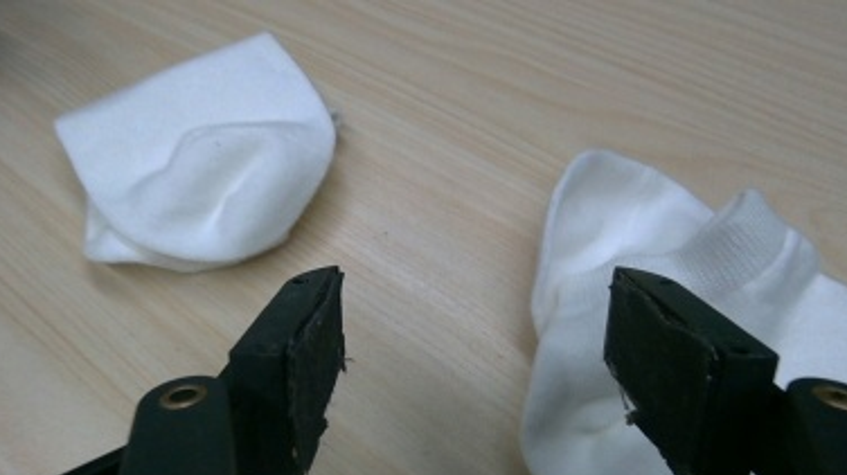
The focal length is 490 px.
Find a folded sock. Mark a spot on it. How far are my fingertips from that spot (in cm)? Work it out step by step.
Where the fingertips would meet: pixel (470, 298), depth ≈ 11.2 cm
Folded sock: pixel (210, 158), depth ≈ 14.6 cm
Ahead = object depth - fingertip depth = 14.6 - 11.2 = 3.4 cm
Right of the fingertips ≈ -7.5 cm
Down from the fingertips ≈ -4.0 cm
Total distance = sqrt(ahead^2 + right^2 + down^2) = sqrt(3.4^2 + (-7.5)^2 + (-4.0)^2) = 9.2 cm
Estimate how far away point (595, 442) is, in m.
0.120
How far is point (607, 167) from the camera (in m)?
0.151
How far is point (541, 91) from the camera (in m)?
0.204
